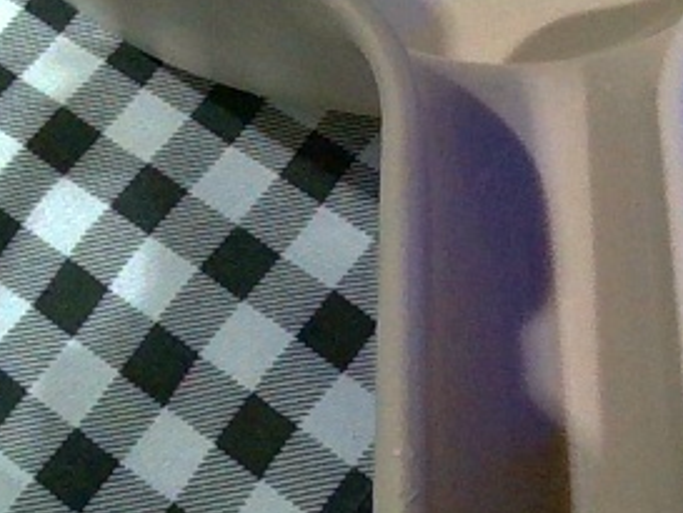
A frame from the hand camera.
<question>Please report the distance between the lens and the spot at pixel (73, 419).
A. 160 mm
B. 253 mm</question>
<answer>A</answer>
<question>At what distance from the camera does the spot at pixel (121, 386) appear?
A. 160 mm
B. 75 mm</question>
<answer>A</answer>
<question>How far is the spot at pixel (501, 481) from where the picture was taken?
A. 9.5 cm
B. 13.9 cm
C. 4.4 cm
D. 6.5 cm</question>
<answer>A</answer>
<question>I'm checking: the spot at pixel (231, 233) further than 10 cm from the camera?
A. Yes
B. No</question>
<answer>A</answer>
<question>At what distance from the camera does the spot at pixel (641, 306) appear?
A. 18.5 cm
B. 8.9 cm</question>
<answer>B</answer>
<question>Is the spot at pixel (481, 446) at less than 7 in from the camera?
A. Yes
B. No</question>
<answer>A</answer>
